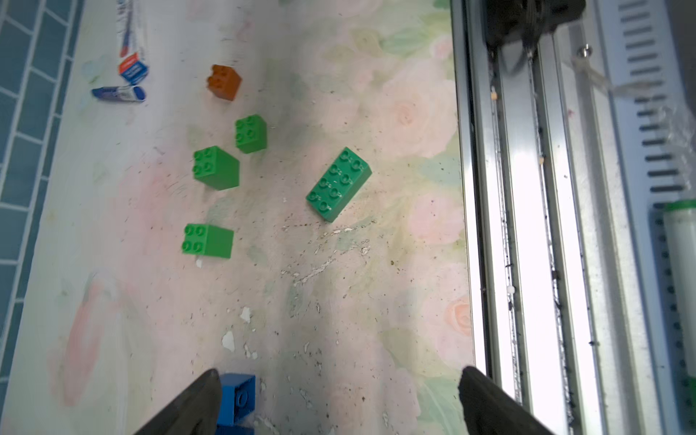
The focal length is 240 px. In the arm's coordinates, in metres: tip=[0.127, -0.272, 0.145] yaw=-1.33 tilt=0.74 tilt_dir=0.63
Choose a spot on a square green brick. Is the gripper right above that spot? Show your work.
Square green brick: pixel (250, 138)
Going straight down, the gripper lands at: (389, 322)
Error right in the picture: about -0.147 m
Error up in the picture: about 0.185 m
Picture right, in the arm's axes = (cos(yaw), sin(yaw)) = (cos(-1.33), sin(-1.33)) = (0.238, -0.971)
Picture up, in the arm's axes = (-sin(yaw), cos(yaw)) = (0.971, 0.238)
Move = error right * picture right + error up * picture up = -0.147 * (0.238, -0.971) + 0.185 * (0.971, 0.238) = (0.145, 0.187) m
New position = tip + move = (0.127, -0.272) + (0.145, 0.187) = (0.272, -0.085) m
Distance to move = sqrt(0.145^2 + 0.187^2) = 0.237 m
Lined up (within 0.02 m)? 0.237 >= 0.02, so no
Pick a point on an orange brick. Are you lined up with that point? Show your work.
Orange brick: pixel (223, 82)
Going straight down, the gripper lands at: (389, 322)
Error right in the picture: about -0.190 m
Error up in the picture: about 0.263 m
Picture right, in the arm's axes = (cos(yaw), sin(yaw)) = (cos(-1.33), sin(-1.33)) = (0.238, -0.971)
Picture up, in the arm's axes = (-sin(yaw), cos(yaw)) = (0.971, 0.238)
Move = error right * picture right + error up * picture up = -0.190 * (0.238, -0.971) + 0.263 * (0.971, 0.238) = (0.210, 0.247) m
New position = tip + move = (0.127, -0.272) + (0.210, 0.247) = (0.337, -0.025) m
Distance to move = sqrt(0.210^2 + 0.247^2) = 0.324 m
Lined up (within 0.02 m)? 0.324 >= 0.02, so no
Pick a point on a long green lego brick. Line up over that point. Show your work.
Long green lego brick: pixel (349, 173)
Going straight down, the gripper lands at: (389, 322)
Error right in the picture: about -0.030 m
Error up in the picture: about 0.129 m
Picture right, in the arm's axes = (cos(yaw), sin(yaw)) = (cos(-1.33), sin(-1.33)) = (0.238, -0.971)
Picture up, in the arm's axes = (-sin(yaw), cos(yaw)) = (0.971, 0.238)
Move = error right * picture right + error up * picture up = -0.030 * (0.238, -0.971) + 0.129 * (0.971, 0.238) = (0.118, 0.060) m
New position = tip + move = (0.127, -0.272) + (0.118, 0.060) = (0.245, -0.212) m
Distance to move = sqrt(0.118^2 + 0.060^2) = 0.132 m
Lined up already (within 0.02 m)? 0.132 >= 0.02, so no
